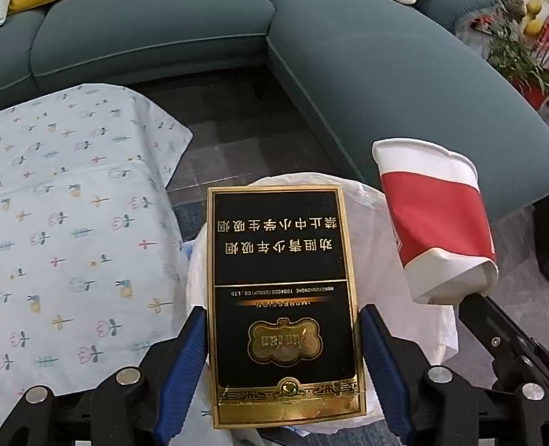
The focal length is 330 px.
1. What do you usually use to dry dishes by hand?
A dish towel
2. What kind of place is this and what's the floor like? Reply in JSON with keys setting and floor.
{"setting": "living room", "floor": "dark grey tiles"}
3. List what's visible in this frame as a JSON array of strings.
["black and gold cigarette box", "red and white paper cup", "white plastic bag liner", "patterned cloth", "blue-green sofa", "plant", "gripper fingers"]
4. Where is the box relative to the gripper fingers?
The box is between the two gripper fingers.
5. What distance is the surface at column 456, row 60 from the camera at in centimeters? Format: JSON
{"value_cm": 76.5}
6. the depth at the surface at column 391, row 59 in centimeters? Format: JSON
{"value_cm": 67.5}
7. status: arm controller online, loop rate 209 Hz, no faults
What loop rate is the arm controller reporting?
It's reporting a loop rate of 209 Hz.
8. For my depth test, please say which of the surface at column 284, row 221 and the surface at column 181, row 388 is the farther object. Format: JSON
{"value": "surface at column 284, row 221"}
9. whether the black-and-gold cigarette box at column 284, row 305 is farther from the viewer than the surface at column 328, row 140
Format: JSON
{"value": false}
